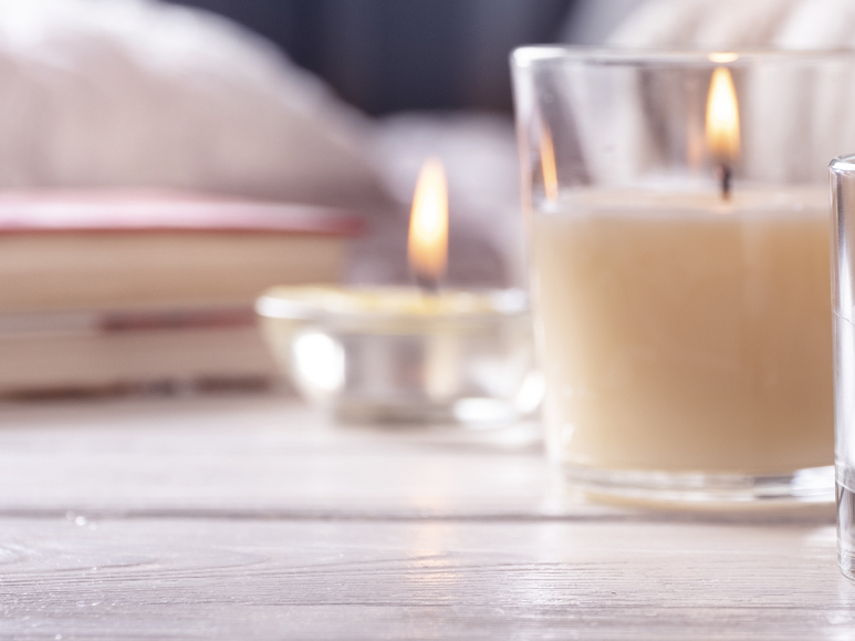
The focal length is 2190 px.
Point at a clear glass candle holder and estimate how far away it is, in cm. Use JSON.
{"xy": [691, 259], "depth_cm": 43.3}
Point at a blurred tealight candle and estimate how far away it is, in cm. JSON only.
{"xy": [409, 337], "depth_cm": 52.0}
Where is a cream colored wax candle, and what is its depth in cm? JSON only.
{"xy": [686, 328], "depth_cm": 43.5}
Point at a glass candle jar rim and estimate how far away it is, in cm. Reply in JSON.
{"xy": [701, 57], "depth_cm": 44.1}
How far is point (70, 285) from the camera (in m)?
0.567
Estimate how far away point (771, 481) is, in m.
0.436
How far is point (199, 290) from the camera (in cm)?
58.6
